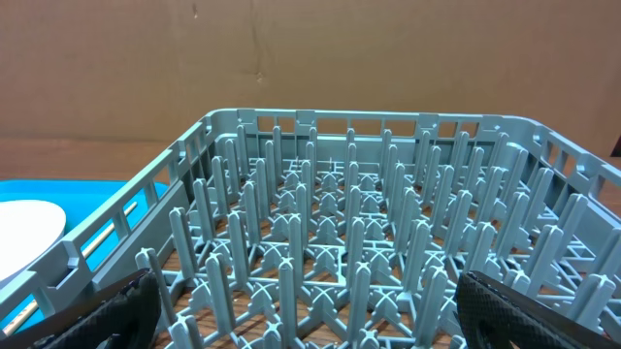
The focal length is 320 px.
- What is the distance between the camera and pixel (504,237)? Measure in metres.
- roughly 0.319 m
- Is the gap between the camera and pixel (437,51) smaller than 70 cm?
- yes
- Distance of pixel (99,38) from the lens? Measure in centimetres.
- roughly 55.9 cm
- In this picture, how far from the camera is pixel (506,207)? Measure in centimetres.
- roughly 38.5 cm
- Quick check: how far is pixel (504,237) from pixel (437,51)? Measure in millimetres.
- roughly 339 mm
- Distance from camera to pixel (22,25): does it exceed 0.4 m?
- yes
